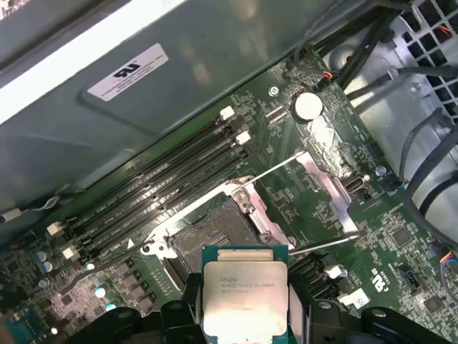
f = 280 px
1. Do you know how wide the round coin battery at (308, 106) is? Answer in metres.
0.024 metres
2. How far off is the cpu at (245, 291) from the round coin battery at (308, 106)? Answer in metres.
0.137 metres
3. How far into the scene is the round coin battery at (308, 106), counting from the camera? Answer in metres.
0.209 metres
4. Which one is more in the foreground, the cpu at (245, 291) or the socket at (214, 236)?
The cpu
